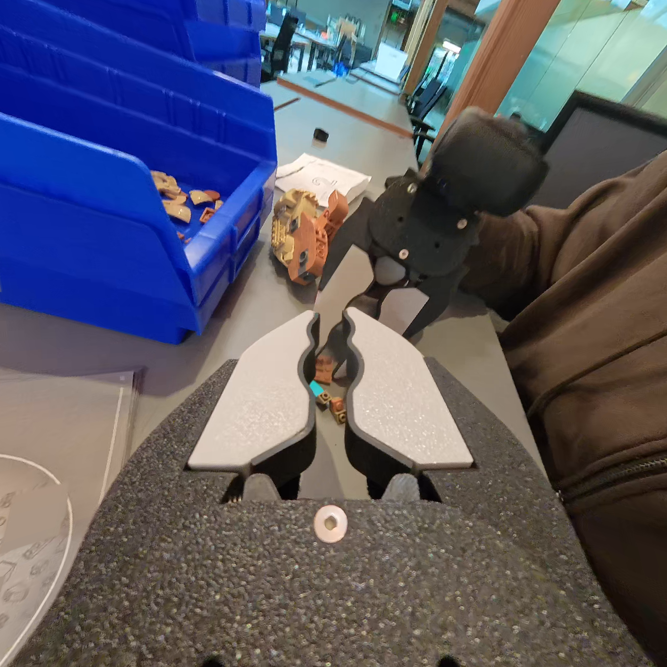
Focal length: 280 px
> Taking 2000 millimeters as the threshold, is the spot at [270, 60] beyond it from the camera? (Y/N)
Y
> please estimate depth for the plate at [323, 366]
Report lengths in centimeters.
About 22.7 centimeters
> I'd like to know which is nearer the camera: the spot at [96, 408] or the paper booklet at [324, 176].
The spot at [96, 408]
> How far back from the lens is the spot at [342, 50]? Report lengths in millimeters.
About 4923 millimeters
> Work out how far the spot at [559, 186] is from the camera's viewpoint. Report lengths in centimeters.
About 68.2 centimeters
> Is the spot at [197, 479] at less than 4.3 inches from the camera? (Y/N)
Y
